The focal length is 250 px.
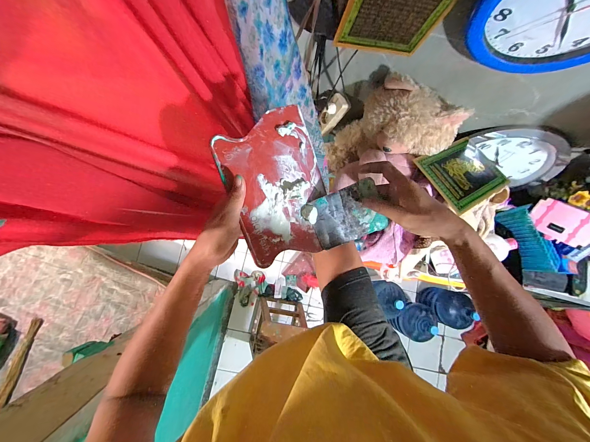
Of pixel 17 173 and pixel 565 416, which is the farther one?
pixel 565 416

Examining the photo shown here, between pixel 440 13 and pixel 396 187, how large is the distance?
0.412m

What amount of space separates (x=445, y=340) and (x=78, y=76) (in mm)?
2599

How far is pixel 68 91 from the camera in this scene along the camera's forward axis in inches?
8.76

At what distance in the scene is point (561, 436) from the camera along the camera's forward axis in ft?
0.641

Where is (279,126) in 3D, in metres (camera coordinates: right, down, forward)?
(-0.021, -0.130, 0.342)

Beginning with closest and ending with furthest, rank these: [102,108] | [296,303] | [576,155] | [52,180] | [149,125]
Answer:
1. [52,180]
2. [102,108]
3. [149,125]
4. [576,155]
5. [296,303]

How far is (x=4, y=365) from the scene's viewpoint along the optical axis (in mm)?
1282

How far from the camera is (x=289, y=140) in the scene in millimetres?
350

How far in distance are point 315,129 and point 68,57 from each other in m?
0.472

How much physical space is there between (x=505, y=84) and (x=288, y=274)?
1.766 m

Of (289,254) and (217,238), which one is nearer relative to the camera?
(217,238)

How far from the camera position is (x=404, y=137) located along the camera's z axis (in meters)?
0.680

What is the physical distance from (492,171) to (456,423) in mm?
810

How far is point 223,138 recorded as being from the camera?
307 millimetres

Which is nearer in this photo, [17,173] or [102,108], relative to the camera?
[17,173]

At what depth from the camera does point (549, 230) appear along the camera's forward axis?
87.0cm

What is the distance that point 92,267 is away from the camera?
4.490 ft

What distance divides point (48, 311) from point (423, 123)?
1978mm

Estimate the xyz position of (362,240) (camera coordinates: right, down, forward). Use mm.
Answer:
(237, 67, 872)

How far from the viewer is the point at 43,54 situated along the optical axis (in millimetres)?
196

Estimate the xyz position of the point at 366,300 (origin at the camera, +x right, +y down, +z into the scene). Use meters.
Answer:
(0.140, 0.156, 0.486)

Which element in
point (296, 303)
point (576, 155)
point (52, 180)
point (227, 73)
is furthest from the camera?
point (296, 303)
